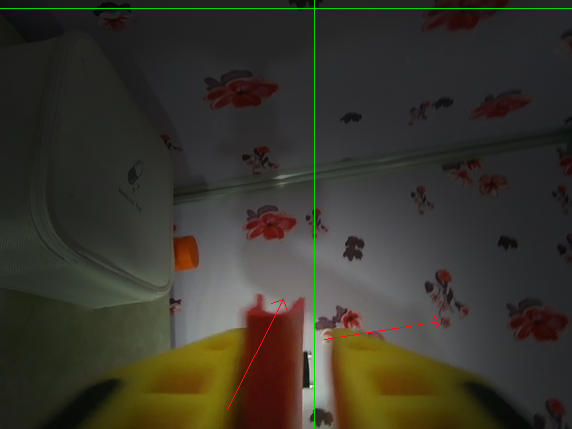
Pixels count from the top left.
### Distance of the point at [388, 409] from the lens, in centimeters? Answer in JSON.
{"estimate_cm": 5.7}

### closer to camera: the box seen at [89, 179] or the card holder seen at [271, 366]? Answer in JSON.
{"estimate": "card holder"}

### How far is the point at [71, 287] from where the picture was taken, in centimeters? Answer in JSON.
{"estimate_cm": 33.0}

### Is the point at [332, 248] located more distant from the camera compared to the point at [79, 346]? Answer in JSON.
{"estimate": true}

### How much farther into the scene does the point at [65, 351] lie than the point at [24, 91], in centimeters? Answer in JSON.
{"estimate_cm": 8.9}

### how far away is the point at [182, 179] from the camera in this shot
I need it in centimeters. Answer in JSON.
{"estimate_cm": 78.0}

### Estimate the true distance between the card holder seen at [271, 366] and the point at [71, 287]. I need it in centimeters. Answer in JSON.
{"estimate_cm": 32.5}

